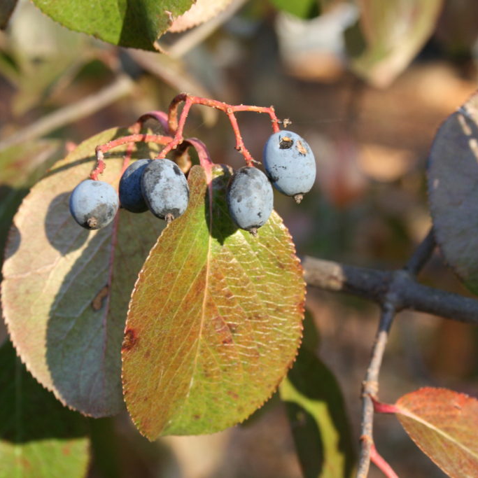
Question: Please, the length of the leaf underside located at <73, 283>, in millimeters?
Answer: 50 millimeters

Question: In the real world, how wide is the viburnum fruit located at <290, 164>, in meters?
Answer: 0.008 meters

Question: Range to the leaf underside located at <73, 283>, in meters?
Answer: 0.199 meters

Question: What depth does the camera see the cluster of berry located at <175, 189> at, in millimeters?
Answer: 170 millimeters

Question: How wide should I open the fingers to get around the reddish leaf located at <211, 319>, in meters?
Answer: 0.030 meters

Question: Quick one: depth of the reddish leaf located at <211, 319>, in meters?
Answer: 0.180 meters

